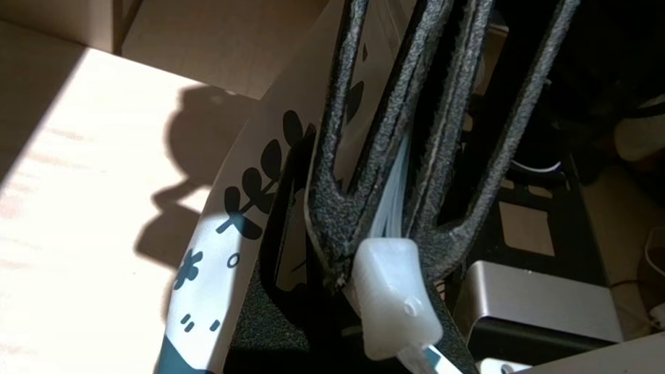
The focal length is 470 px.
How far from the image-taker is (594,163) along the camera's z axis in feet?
5.73

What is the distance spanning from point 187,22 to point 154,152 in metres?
1.33

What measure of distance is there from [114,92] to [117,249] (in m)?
0.11

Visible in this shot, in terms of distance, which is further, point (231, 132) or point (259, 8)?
point (259, 8)

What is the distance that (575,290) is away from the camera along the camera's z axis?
463mm

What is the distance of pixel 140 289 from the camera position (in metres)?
0.24

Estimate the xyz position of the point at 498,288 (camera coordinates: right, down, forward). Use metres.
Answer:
(0.145, 0.089, 0.436)

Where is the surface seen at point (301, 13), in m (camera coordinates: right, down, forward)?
(-0.114, -0.634, 1.686)

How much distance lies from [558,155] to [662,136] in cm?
126.4

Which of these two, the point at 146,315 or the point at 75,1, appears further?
the point at 75,1

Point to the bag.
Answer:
(226, 239)

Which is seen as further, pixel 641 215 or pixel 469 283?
pixel 641 215

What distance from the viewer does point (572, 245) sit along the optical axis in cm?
50.0

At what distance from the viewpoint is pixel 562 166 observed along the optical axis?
529 mm

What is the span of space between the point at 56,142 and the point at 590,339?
455 millimetres

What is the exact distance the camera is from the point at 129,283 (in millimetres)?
236

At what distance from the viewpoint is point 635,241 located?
1658mm

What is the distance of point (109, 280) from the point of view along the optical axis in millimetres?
233
